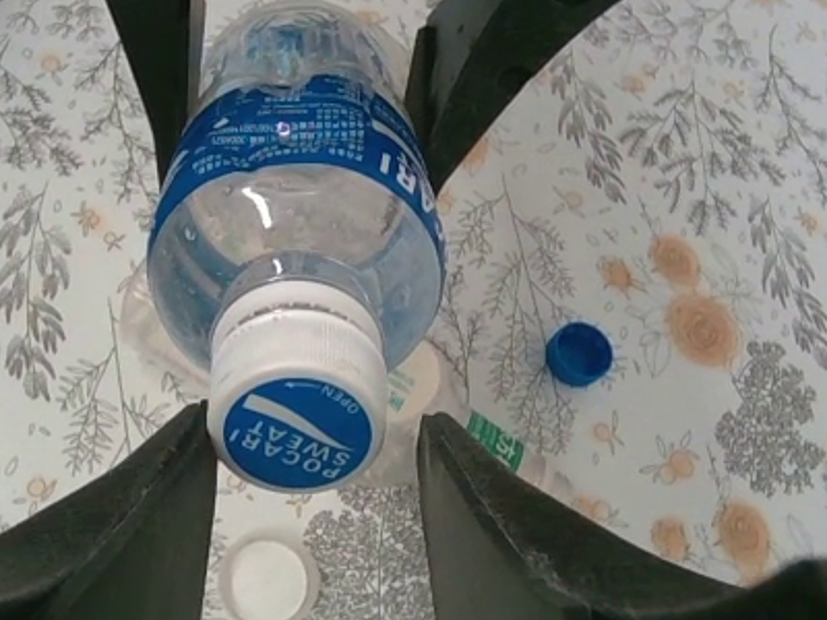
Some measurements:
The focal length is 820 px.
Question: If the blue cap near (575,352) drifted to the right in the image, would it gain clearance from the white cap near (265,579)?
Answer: yes

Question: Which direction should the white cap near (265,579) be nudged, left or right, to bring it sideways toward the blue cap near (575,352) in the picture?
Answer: right

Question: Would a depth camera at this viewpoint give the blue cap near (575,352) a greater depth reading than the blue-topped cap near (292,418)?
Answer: yes

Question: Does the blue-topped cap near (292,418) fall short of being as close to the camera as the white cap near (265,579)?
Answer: no

